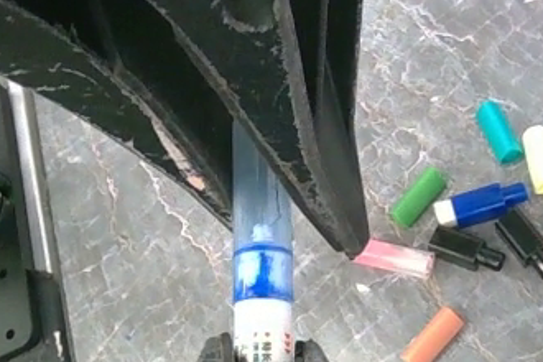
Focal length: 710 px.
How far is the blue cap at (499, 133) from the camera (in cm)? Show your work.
True size ~ 3.3 cm
Edge pixels: (483, 102), (514, 162)
Size in the image = sqrt((514 - 483)**2 + (162 - 102)**2) = 68 px
Depth = focal length * true size / size in the image = 710 * 3.3 / 68 = 34.5 cm
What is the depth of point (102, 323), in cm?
39.1
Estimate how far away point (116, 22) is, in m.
0.117
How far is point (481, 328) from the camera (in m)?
0.318
